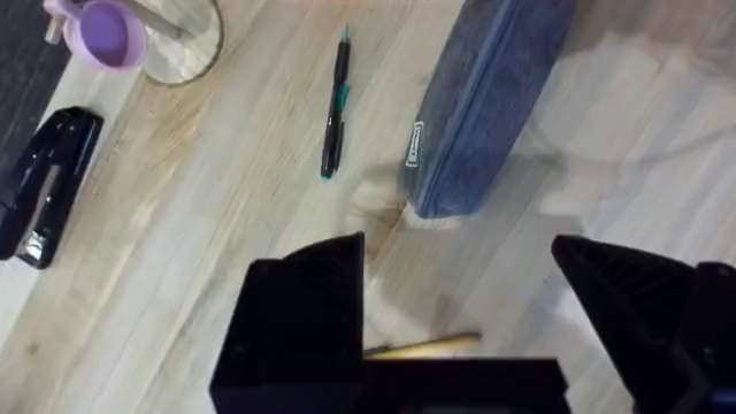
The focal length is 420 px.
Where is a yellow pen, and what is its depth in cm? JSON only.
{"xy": [423, 344], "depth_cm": 38.8}
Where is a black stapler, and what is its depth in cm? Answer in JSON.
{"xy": [46, 184], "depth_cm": 44.4}
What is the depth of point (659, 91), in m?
0.35
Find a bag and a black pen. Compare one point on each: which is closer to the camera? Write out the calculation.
Bag: pixel (488, 104), depth ≈ 29.5 cm
Black pen: pixel (335, 106), depth ≈ 39.8 cm
Comparison: 29.5 < 39.8
Answer: bag
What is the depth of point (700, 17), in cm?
34.2
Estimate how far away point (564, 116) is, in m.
0.36
